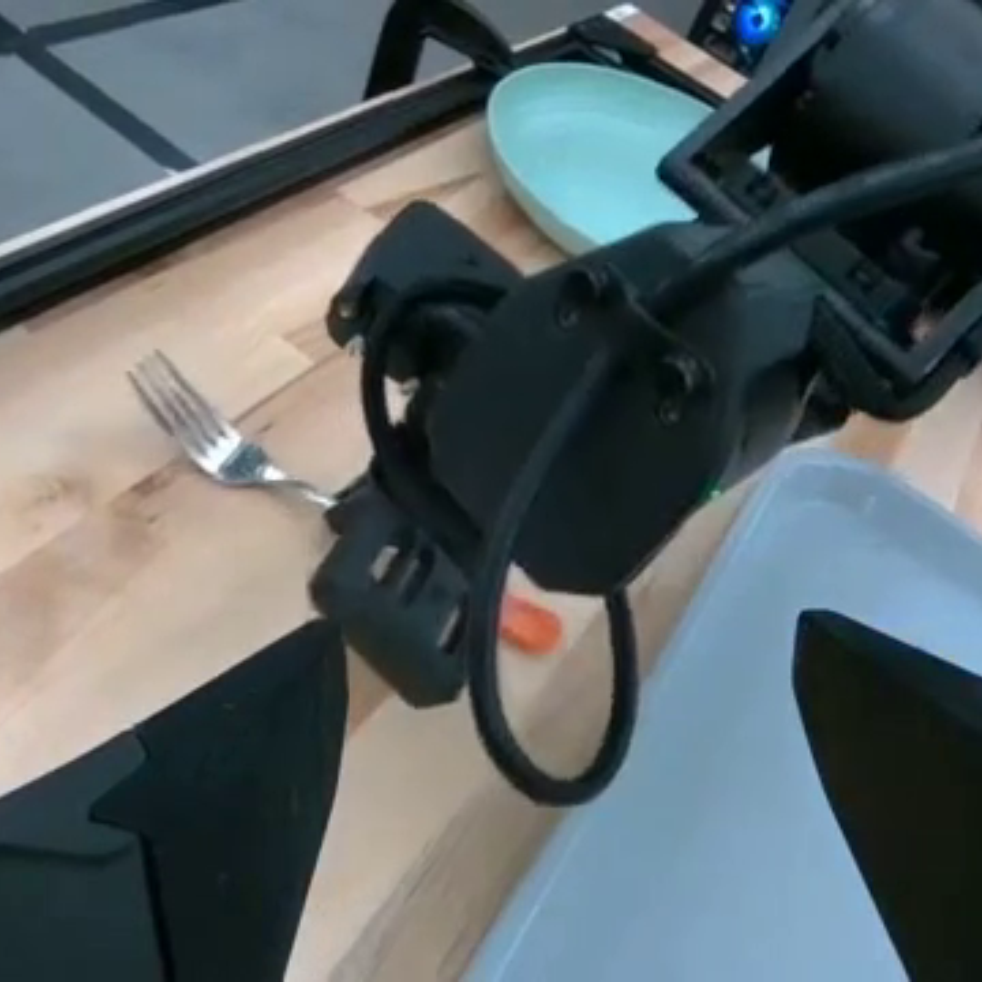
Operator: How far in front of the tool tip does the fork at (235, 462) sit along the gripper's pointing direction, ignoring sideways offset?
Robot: 26.0 cm
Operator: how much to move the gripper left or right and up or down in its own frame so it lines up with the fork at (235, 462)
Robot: Left: 11.8 cm and down: 5.7 cm
